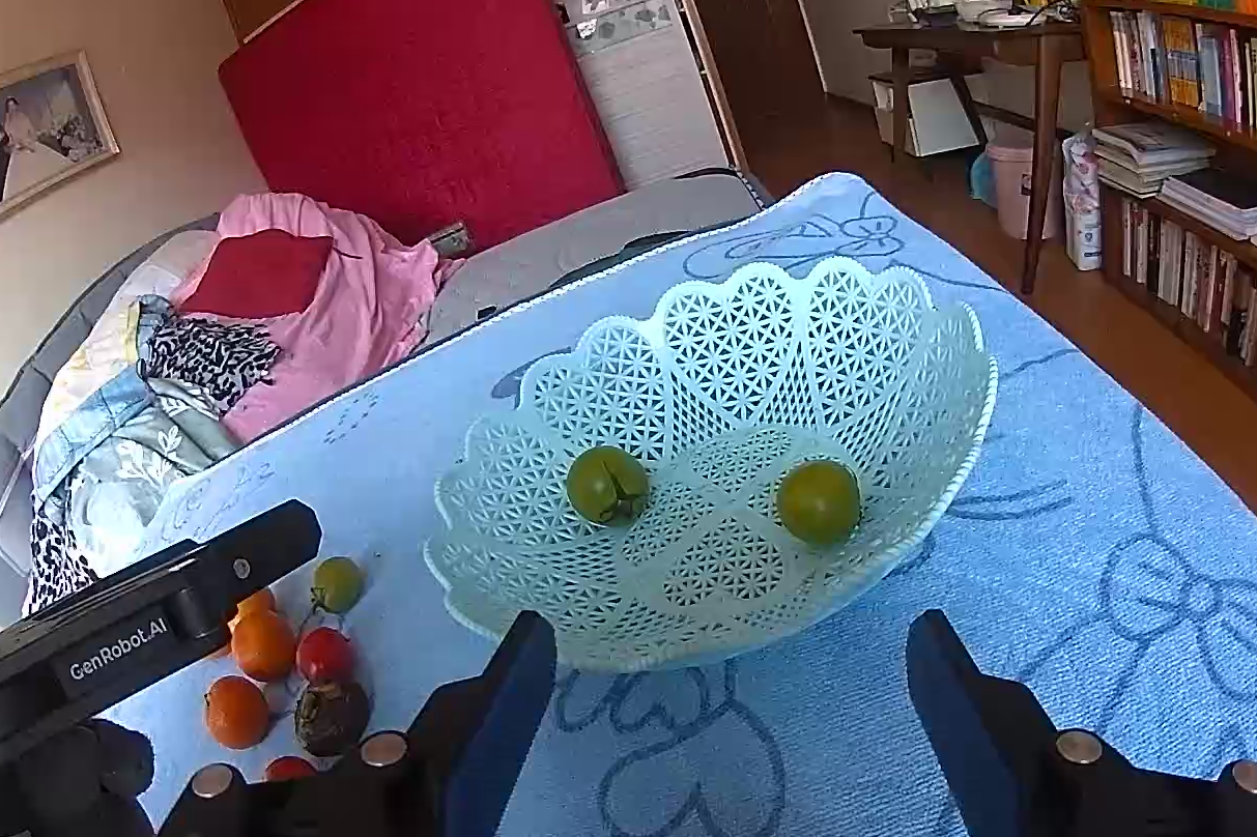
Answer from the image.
Should a centred tool travel away from or towards the right side of the frame to grab the red tomato at pixel (326, 653)?
Away from.
If x-coordinates increased from the right edge toward the left edge, would the green tomato at pixel (608, 485) have a lower x-coordinate than the red tomato at pixel (326, 653)?
Yes.
If y increases upward from the bottom of the image, is the y of the red tomato at pixel (326, 653) minus the y of the green tomato at pixel (608, 485) positive or negative?
Negative.
In a top-to-bottom list of what's in the photo, would the green tomato at pixel (608, 485) be placed ahead of the red tomato at pixel (326, 653)?
Yes.
